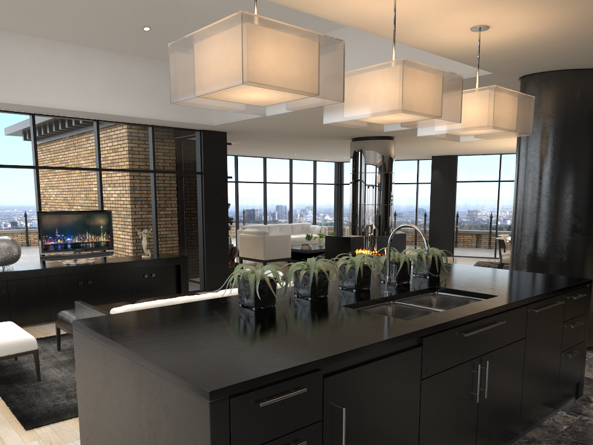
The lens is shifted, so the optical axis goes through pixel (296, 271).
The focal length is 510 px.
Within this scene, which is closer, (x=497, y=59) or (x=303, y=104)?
(x=303, y=104)

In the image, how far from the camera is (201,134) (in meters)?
8.50

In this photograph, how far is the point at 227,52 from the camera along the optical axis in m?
1.91

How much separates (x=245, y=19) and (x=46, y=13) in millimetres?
5192

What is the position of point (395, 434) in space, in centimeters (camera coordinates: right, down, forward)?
(42, 69, 217)

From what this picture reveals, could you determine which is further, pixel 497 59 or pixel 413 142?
pixel 413 142

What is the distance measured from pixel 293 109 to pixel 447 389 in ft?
4.99

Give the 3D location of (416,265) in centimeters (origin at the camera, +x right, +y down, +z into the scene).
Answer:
(78, -4, 332)

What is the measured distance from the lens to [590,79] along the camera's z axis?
4.46m

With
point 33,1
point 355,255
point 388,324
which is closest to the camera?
point 388,324

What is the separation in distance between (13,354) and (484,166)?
12.2 metres

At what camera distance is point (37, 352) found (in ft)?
14.7

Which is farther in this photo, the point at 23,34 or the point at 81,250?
the point at 81,250

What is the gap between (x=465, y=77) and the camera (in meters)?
4.81

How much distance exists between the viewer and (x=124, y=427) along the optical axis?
203 cm

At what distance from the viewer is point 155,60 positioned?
7243 mm

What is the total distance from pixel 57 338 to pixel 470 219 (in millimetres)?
11282

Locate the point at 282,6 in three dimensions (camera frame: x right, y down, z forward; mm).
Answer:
(-158, -2950, 5684)

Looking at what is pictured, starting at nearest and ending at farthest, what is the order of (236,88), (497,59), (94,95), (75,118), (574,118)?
(236,88)
(497,59)
(574,118)
(94,95)
(75,118)

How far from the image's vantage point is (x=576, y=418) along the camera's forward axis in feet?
10.8

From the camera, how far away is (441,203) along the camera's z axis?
13970 millimetres

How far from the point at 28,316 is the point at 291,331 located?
5434 millimetres

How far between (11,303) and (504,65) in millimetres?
6022
